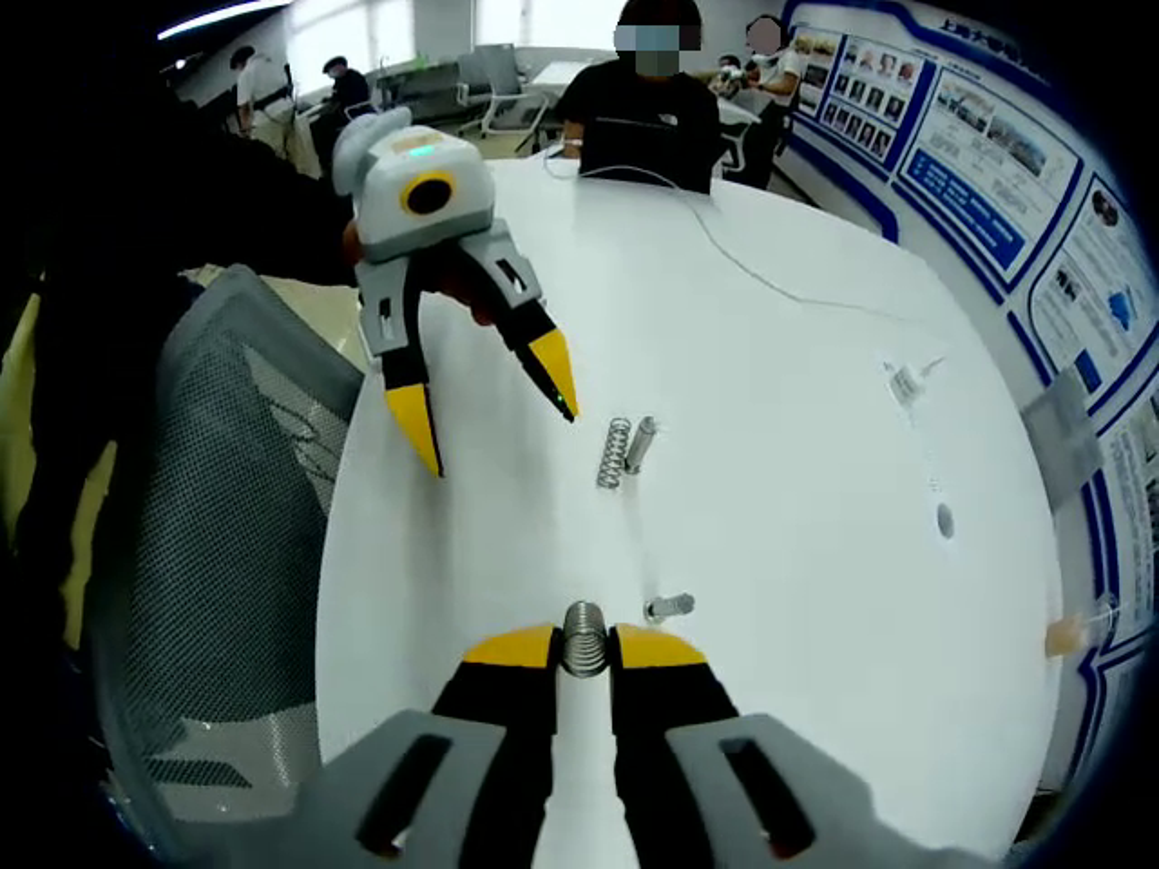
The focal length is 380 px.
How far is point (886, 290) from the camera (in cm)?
47.8
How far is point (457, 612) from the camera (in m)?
0.22
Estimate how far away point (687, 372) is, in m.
0.33
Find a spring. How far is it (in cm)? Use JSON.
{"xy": [613, 457], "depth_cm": 27.3}
